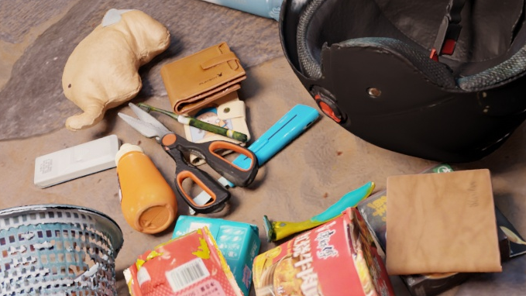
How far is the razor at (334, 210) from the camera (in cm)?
79.0
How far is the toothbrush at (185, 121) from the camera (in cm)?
92.7
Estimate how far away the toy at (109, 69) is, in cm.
102.8
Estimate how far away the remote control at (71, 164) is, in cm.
97.5
